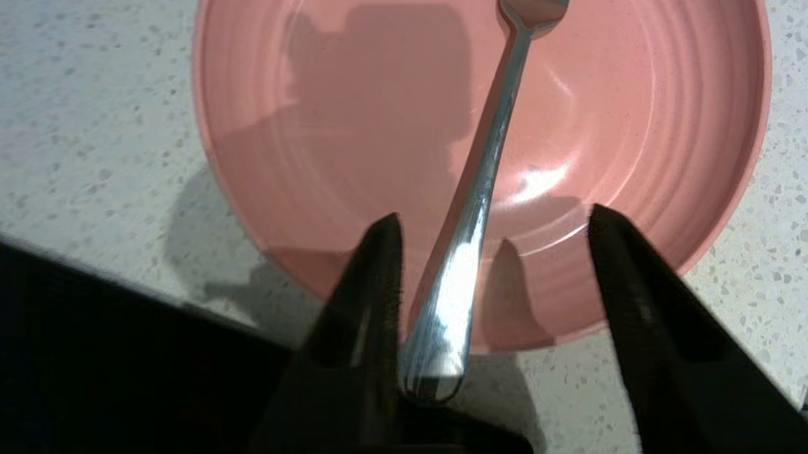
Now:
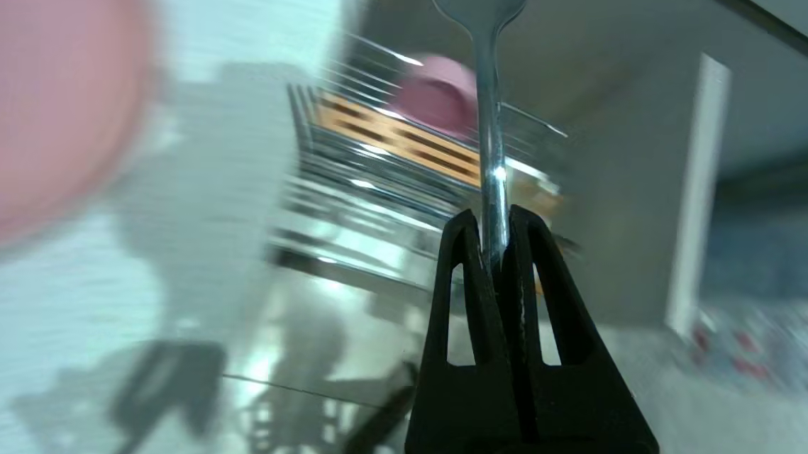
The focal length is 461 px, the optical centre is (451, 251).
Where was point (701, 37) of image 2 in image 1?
out of view
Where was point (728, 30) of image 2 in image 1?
out of view
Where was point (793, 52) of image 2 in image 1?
out of view
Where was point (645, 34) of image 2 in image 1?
out of view
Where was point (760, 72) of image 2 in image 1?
out of view
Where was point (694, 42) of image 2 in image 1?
out of view
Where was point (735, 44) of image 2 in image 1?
out of view
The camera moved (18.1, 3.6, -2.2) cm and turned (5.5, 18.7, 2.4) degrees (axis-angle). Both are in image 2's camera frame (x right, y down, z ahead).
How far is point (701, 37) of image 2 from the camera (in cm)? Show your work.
Same point in image 1: out of view, so can't triangulate
Depth ≈ 54.9 cm
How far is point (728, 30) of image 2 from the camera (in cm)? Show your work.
Same point in image 1: out of view, so can't triangulate
Depth ≈ 53.0 cm
